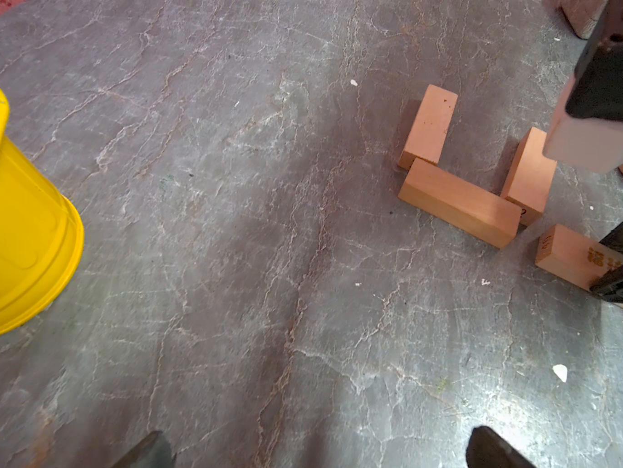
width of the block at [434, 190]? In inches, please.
1.1 in
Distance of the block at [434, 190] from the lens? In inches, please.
7.9 in
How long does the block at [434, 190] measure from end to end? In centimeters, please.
7.6 cm
